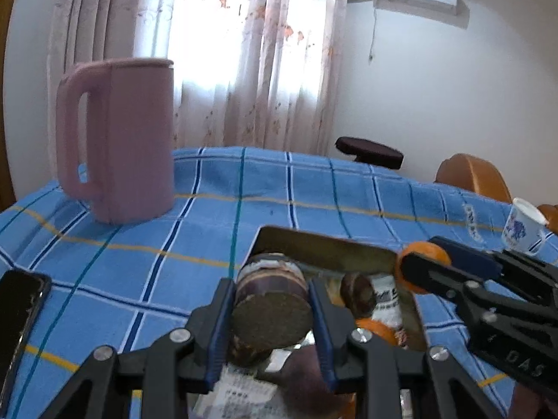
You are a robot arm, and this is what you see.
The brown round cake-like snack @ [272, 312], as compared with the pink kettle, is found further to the right in the image.
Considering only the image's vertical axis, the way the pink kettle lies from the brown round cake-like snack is up.
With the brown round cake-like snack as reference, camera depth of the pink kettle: farther.
